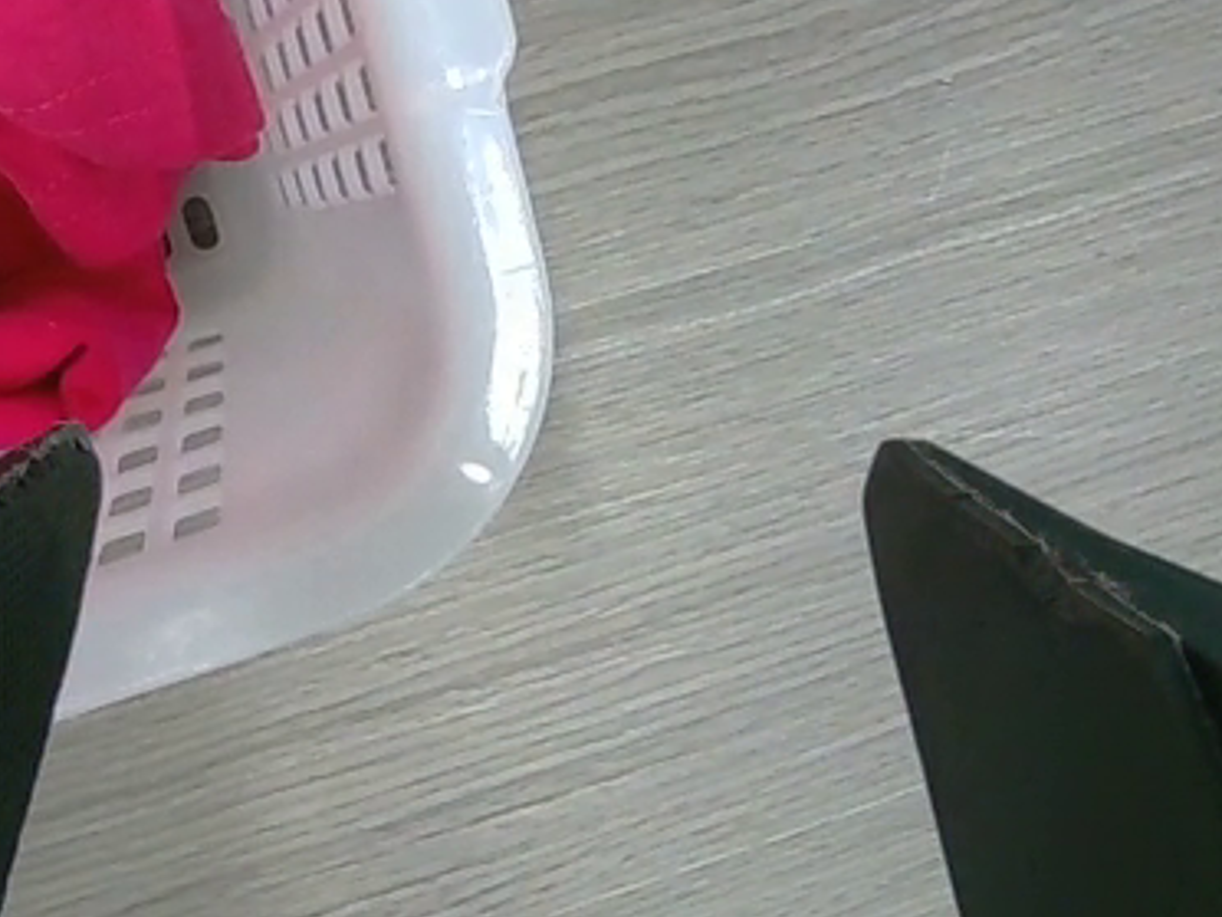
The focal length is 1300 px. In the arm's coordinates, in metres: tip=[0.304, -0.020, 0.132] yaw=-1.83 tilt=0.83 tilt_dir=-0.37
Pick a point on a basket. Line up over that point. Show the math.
Basket: at (333, 425)
Spot straight below the gripper: (483, 442)
Error right in the image: about -0.018 m
Error up in the image: about -0.001 m
Image right, in the arm's axes = (cos(yaw), sin(yaw)) = (cos(-1.83), sin(-1.83)) = (-0.256, -0.967)
Image up, in the arm's axes = (-sin(yaw), cos(yaw)) = (0.967, -0.256)
Move = error right * image right + error up * image up = -0.018 * (-0.256, -0.967) + (-0.001) * (0.967, -0.256) = (0.004, 0.018) m
Target = tip + move = (0.304, -0.020) + (0.004, 0.018) = (0.308, -0.002) m
Distance to move = sqrt(0.004^2 + 0.018^2) = 0.018 m
Lined up before moving (within 0.02 m)? 0.018 < 0.02, so yes
